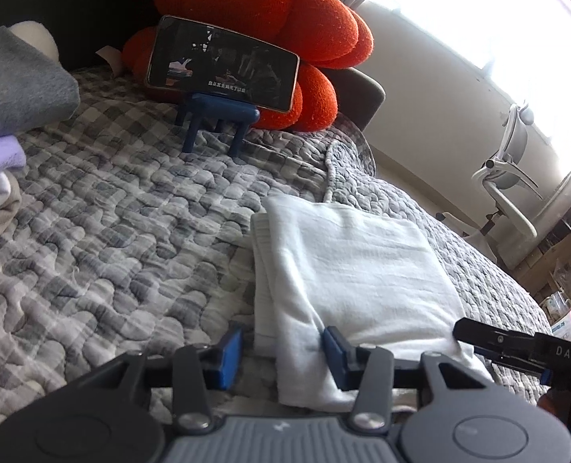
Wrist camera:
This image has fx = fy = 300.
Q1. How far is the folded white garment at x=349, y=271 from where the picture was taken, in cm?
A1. Estimated at 18.9 centimetres.

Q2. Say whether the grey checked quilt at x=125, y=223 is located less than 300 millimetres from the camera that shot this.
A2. Yep.

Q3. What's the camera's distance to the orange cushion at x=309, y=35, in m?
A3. It's roughly 0.325 metres from the lens.

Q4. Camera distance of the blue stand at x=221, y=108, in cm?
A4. Depth: 25.9 centimetres.

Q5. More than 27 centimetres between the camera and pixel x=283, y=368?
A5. Nope.

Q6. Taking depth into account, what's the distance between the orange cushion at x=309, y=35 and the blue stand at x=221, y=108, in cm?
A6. Around 17.8 centimetres, point to point.

